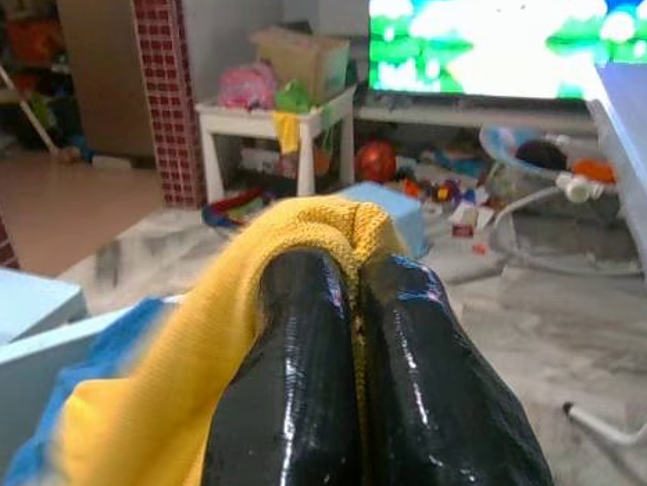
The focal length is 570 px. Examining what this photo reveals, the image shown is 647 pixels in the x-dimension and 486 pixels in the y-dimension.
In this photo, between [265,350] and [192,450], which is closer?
[265,350]

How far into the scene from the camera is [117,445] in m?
0.101

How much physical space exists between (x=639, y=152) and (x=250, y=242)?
51.4 centimetres

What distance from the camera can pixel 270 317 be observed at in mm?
76

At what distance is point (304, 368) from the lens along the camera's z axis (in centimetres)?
6.4

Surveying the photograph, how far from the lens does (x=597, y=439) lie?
112.1 centimetres

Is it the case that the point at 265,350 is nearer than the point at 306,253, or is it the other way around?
the point at 265,350

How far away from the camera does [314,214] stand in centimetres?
10.3

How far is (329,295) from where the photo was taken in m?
0.079

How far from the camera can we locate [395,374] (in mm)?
66

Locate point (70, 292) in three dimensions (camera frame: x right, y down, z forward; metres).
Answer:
(-0.514, 0.100, 1.122)

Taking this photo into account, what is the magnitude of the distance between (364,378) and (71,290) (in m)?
1.173

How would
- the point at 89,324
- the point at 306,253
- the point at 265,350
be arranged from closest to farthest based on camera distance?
1. the point at 265,350
2. the point at 306,253
3. the point at 89,324

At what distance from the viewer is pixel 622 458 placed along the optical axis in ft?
3.548

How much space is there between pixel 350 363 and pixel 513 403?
19mm

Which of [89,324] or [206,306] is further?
[89,324]

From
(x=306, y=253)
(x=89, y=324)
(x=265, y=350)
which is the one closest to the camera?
(x=265, y=350)

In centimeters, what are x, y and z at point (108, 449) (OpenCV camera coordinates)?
(-3.9, 3.8, 10.1)

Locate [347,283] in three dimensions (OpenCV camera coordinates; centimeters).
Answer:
(0.4, 0.7, 9.6)

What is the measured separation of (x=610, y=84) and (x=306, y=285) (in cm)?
82.6

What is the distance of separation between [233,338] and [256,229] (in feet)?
0.065

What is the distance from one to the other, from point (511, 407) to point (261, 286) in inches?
1.67

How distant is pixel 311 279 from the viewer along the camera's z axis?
0.269 feet
